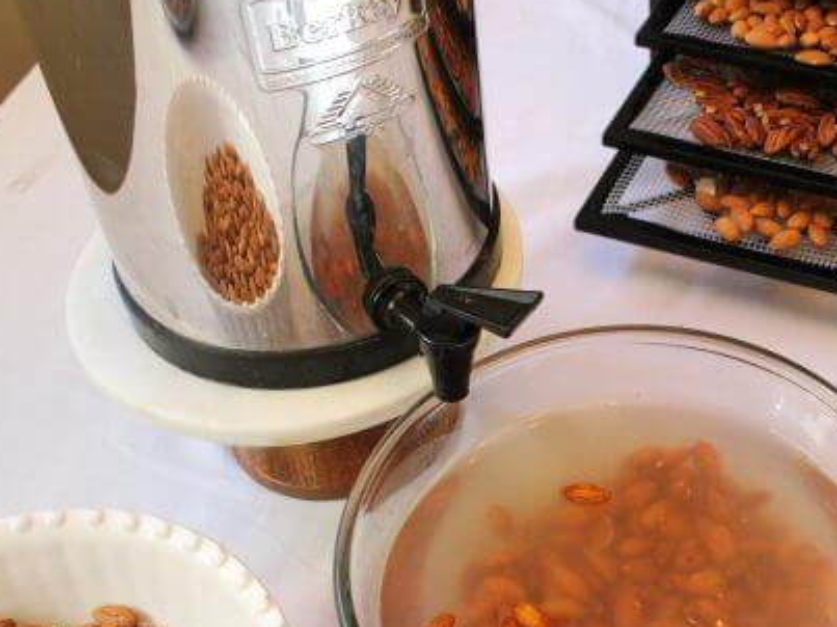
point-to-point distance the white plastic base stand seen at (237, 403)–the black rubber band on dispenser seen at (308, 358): 4 cm
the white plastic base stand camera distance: 94 cm
